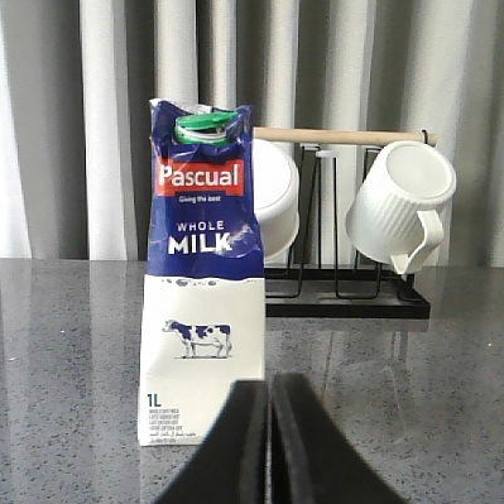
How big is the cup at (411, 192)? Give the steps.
Actual size ≈ 12.0 cm
Endpoints: (375, 261), (435, 150)
Size in pixels = √((435 − 375)² + (261 − 150)²) = 126 px
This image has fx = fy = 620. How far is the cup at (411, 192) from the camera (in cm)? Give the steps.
Distance = focal length × actual size / size in pixels = 620 × 12.0 / 126 = 59.0 cm
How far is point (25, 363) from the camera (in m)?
0.49
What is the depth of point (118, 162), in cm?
73.1
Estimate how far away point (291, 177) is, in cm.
54.9
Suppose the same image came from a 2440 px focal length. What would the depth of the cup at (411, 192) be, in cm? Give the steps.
Distance = focal length × actual size / size in pixels = 2440 × 12.0 / 126 = 232.4 cm
